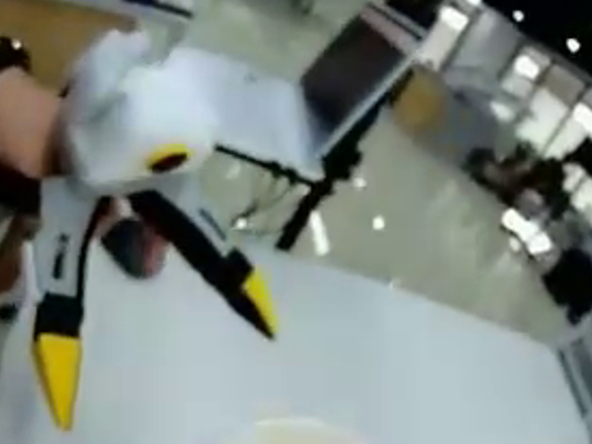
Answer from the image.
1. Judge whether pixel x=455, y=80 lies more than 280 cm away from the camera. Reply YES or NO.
YES
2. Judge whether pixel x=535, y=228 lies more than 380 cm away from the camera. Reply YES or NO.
YES
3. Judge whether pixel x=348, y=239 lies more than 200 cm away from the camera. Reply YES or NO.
YES
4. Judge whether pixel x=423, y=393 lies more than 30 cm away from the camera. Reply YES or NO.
YES
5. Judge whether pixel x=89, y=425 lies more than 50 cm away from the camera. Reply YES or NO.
NO
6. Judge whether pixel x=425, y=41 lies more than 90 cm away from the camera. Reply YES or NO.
NO
